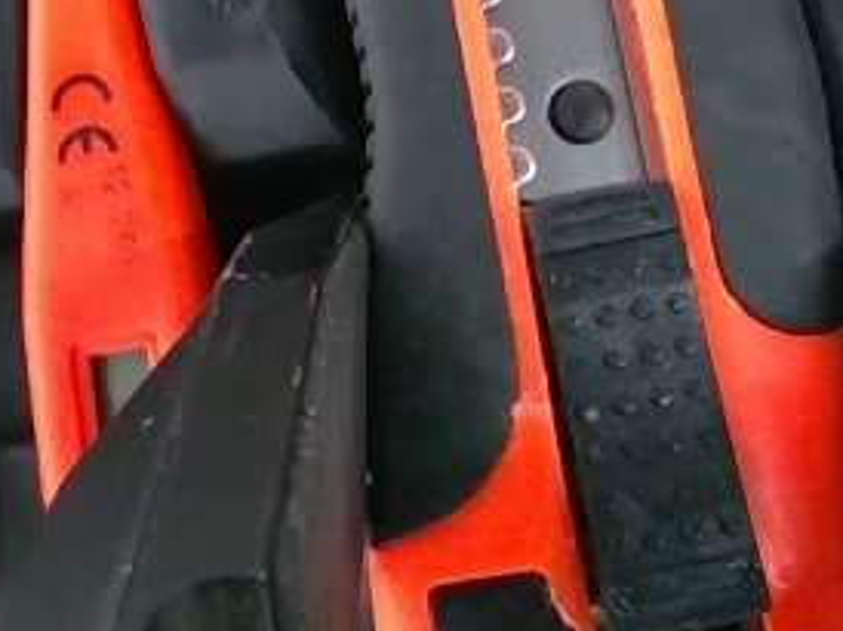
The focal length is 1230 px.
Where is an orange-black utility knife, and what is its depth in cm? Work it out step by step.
Position in the image: (613, 355)
Edges: (366, 77), (808, 38)
Span in pixels = sqrt((808 - 366)^2 + (77 - 38)^2) = 444 px
Actual span ≈ 3.6 cm
Depth = focal length * actual span / span in pixels = 1230 * 3.6 / 444 = 10.0 cm
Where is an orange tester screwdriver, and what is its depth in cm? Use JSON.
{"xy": [121, 263], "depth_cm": 10.5}
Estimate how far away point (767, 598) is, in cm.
8.5
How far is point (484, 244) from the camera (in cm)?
9.7
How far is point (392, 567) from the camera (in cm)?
8.6
